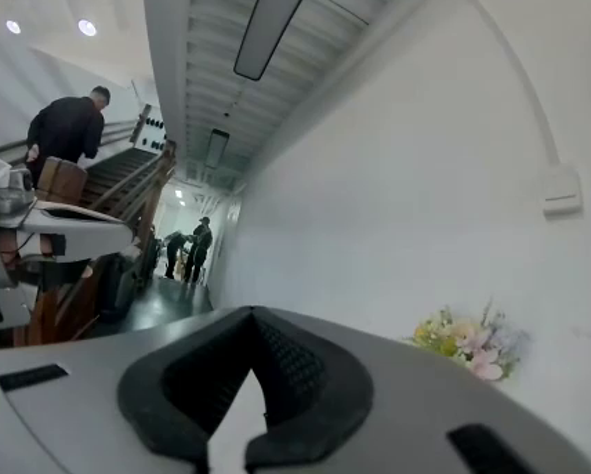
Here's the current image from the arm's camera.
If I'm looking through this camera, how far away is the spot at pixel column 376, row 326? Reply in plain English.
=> The z-distance from the camera to the spot at pixel column 376, row 326 is 68.5 cm.
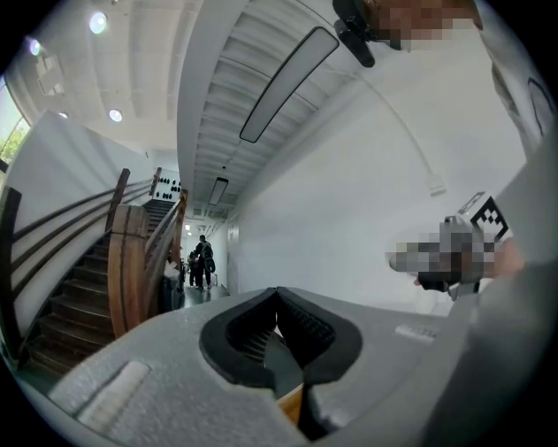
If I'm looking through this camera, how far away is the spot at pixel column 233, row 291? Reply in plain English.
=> The z-distance from the camera to the spot at pixel column 233, row 291 is 289.1 cm.
